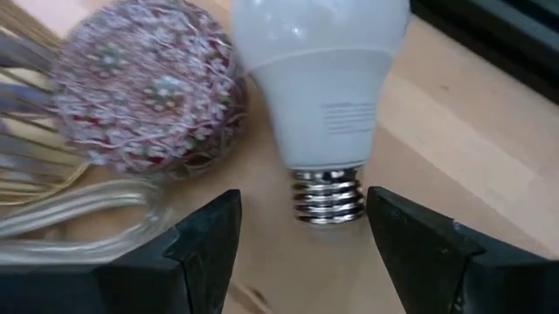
Operator: If the column index for the patterned round disc at (149, 87) were accidentally copied from the lightbulb at (322, 78), would it be too small or too large, with columns numbered left to right? Return JSON.
Robot: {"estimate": "too large"}
Operator: Looking from the camera, where would a wedge on the lightbulb at (322, 78) stop it from drifting sideways into the patterned round disc at (149, 87), left or right? Return JSON.
Robot: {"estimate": "left"}
